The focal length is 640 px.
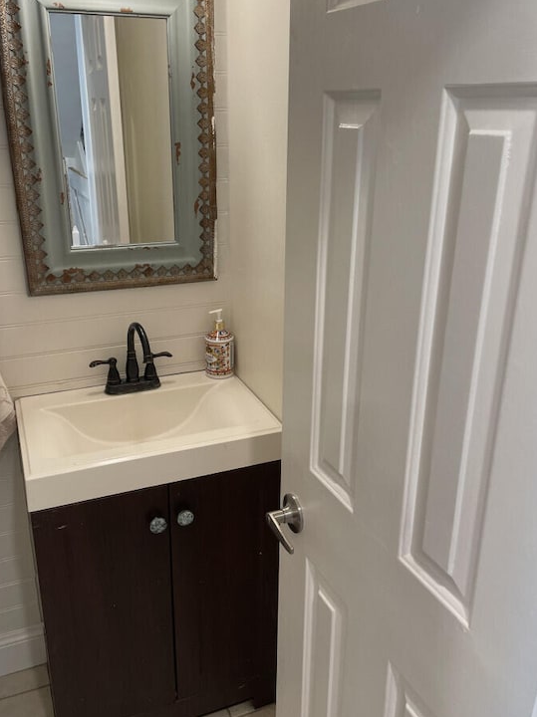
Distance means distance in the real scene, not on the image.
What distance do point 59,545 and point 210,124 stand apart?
111cm

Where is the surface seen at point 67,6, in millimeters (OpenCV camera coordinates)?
(-465, -813, 1443)

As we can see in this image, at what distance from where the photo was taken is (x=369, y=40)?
71 cm

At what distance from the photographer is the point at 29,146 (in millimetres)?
1514

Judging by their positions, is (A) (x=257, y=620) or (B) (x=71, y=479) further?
(A) (x=257, y=620)

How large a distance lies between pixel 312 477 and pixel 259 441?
517 millimetres

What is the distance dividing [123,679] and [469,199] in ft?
4.98

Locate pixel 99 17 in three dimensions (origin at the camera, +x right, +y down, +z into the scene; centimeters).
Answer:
(-40, -81, 149)

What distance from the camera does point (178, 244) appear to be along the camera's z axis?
1738mm

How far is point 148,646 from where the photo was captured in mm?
1629

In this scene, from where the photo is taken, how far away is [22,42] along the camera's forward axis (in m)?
1.43

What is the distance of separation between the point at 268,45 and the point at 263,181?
0.30 meters

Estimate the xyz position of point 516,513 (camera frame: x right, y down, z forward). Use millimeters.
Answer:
(240, 150, 623)

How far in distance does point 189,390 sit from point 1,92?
0.89 metres

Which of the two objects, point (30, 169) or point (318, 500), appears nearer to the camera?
point (318, 500)

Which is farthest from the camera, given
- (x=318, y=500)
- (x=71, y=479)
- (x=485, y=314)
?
(x=71, y=479)

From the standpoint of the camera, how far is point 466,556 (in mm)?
707

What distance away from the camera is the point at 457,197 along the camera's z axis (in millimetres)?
638

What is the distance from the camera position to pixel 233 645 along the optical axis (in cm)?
175

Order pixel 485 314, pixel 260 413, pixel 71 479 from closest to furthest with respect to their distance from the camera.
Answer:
pixel 485 314
pixel 71 479
pixel 260 413

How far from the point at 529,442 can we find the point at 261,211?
3.57ft

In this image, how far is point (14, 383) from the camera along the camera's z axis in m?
1.71

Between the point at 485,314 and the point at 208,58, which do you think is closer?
the point at 485,314
